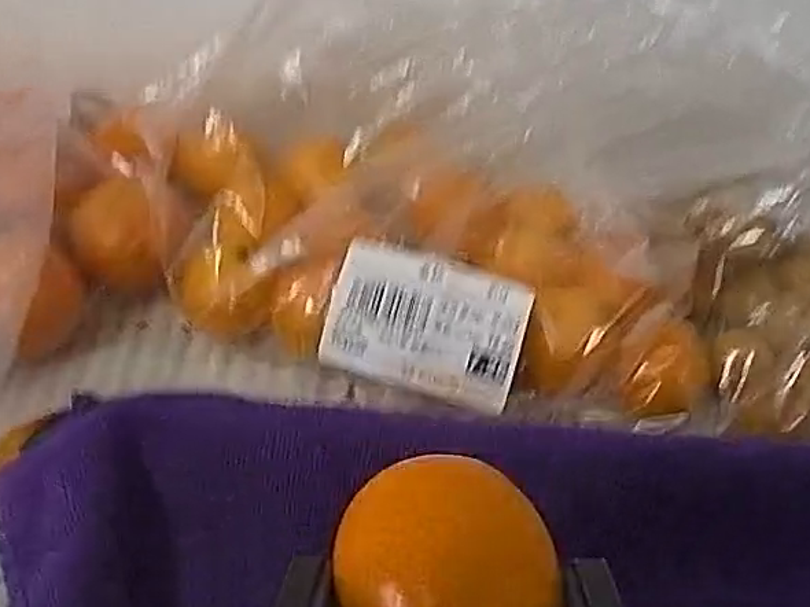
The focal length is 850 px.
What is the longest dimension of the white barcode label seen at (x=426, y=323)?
56 mm.
